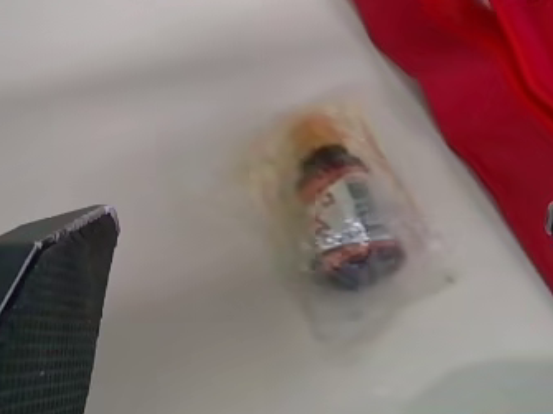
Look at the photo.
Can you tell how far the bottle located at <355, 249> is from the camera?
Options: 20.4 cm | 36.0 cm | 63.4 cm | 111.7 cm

20.4 cm

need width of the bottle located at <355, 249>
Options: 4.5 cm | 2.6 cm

2.6 cm

